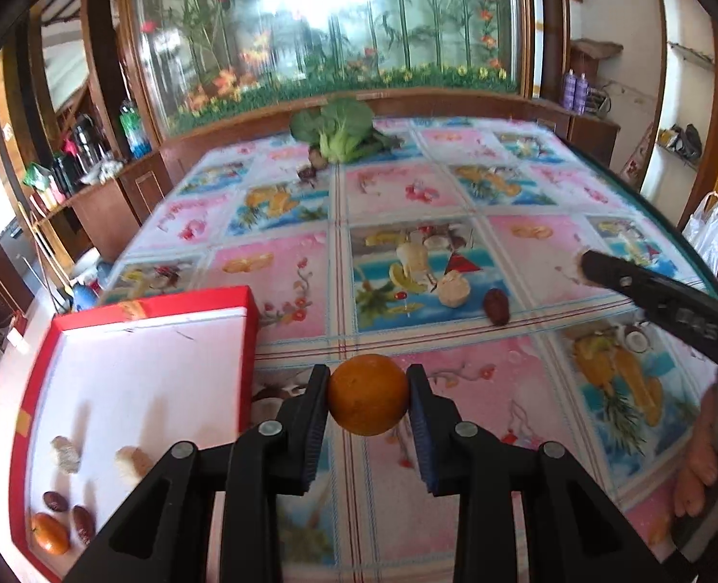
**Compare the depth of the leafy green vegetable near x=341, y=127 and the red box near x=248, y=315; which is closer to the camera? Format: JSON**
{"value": "red box"}

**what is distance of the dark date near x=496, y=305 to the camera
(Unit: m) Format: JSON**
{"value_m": 0.188}

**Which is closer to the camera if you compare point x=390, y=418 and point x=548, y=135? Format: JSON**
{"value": "point x=390, y=418"}

